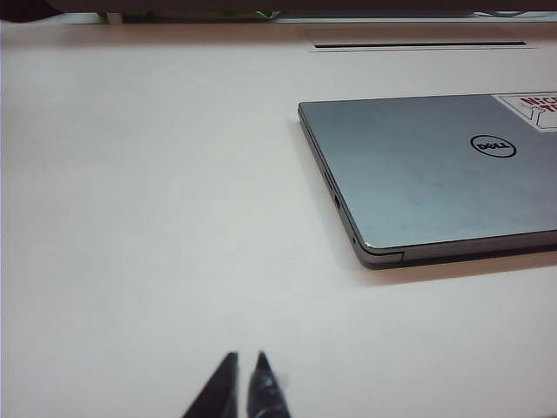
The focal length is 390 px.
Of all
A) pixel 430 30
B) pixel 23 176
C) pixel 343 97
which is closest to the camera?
pixel 23 176

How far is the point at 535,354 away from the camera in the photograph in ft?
0.750

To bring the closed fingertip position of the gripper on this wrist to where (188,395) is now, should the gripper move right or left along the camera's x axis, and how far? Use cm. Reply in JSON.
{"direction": "left", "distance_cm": 4.1}

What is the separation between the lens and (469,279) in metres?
0.271

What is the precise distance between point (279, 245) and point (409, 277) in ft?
0.306

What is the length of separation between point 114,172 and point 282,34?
453 mm

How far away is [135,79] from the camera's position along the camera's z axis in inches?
20.17

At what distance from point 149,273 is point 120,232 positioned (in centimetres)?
5.0

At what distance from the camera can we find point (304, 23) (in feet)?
2.421

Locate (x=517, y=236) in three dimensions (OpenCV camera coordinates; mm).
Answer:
(162, 18, 278)

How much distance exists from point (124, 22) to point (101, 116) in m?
0.362

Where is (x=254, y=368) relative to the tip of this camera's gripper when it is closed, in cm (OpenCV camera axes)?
(-0.8, 4.9, 12.2)

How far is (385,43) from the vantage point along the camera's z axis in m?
0.664

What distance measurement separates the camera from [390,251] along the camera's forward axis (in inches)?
10.32

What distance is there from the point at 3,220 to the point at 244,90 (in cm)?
30.3

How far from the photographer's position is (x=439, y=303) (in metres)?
0.255

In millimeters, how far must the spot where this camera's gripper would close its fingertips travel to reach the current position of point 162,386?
137

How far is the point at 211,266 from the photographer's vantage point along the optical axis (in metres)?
0.272

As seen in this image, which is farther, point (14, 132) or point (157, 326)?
point (14, 132)

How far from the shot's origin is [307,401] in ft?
0.669

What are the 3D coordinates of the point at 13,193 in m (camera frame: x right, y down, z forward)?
(-0.223, -0.013, 0.325)

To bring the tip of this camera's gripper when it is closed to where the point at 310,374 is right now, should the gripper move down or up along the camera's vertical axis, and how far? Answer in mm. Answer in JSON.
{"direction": "down", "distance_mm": 52}

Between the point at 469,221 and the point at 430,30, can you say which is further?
the point at 430,30

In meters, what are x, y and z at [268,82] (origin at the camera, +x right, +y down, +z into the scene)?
(-0.023, -0.169, 0.524)

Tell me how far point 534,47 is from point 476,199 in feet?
1.770

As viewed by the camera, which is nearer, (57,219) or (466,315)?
(466,315)

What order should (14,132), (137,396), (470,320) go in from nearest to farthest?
(137,396)
(470,320)
(14,132)
